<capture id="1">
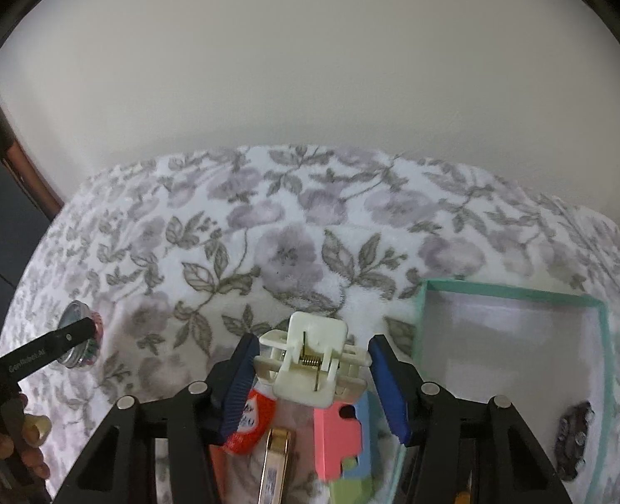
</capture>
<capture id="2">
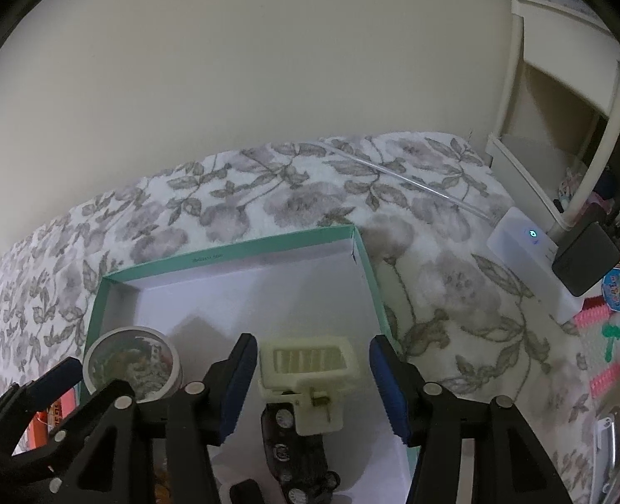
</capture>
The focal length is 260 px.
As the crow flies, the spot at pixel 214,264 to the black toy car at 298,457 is 6.0 inches.
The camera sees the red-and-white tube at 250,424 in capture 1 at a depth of 5.6 inches.
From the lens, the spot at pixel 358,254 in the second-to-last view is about 9.1 inches away.
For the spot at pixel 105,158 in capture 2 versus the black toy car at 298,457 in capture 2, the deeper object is the spot at pixel 105,158 in capture 2.
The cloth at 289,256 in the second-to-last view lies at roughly 9.4 inches from the camera.
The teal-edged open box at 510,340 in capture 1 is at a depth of 6.3 inches.
